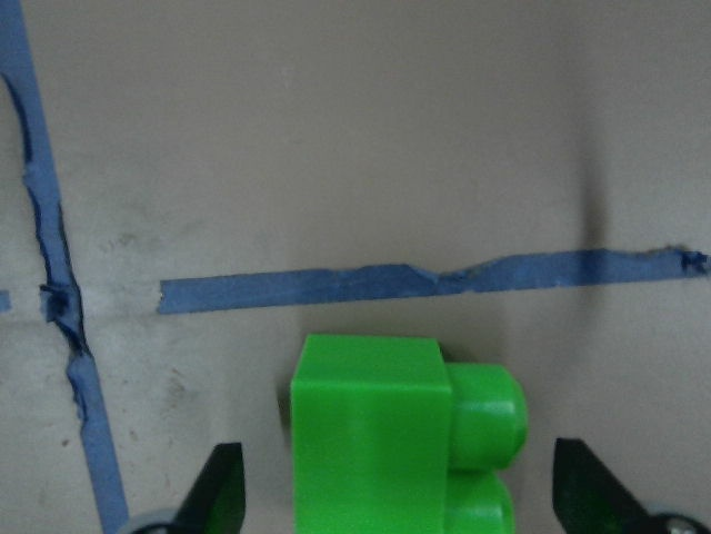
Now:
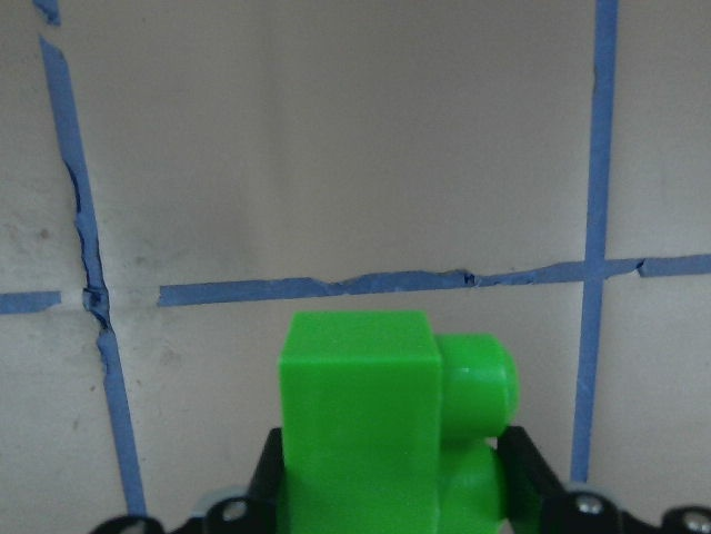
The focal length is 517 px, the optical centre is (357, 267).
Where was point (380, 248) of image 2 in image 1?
[527, 211]
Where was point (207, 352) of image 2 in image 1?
[237, 387]
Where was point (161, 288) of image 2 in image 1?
[163, 284]
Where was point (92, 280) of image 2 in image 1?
[55, 273]
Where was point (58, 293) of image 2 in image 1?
[6, 293]
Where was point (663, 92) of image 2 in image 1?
out of view
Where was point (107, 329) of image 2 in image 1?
[81, 351]
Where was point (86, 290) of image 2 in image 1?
[44, 289]
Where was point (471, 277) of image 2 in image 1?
[687, 260]
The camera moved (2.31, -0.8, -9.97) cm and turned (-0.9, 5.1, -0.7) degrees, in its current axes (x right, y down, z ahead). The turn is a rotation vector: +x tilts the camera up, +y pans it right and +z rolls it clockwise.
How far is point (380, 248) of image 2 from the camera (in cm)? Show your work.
Same point in image 1: (527, 211)
Lens distortion: small
With the camera's turn undone = (527, 211) rotated by (0.9, -5.1, 0.7) degrees = (478, 206)
Parallax in x = 478 - 380 = 98 px
Pixels from centre = 478 - 357 = 121 px
Depth = (focal length * move right - pixels from centre * move ahead) / parallax = (517 * 2.31 - 121 * (-9.97)) / 98 = (1194.27 - (-1206.37)) / 98 = 2400.64 / 98 = 24.5 cm
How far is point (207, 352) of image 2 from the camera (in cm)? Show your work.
Same point in image 1: (237, 387)
Lens distortion: small
With the camera's turn undone = (237, 387) rotated by (0.9, -5.1, 0.7) degrees = (186, 380)
Parallax in y = 380 - 352 = 28 px
Pixels from centre = 380 - 267 = 113 px
Depth = (focal length * move down - pixels from centre * move ahead) / parallax = (517 * (-0.8) - 113 * (-9.97)) / 28 = (-413.6 - (-1126.61)) / 28 = 713.01 / 28 = 25.5 cm
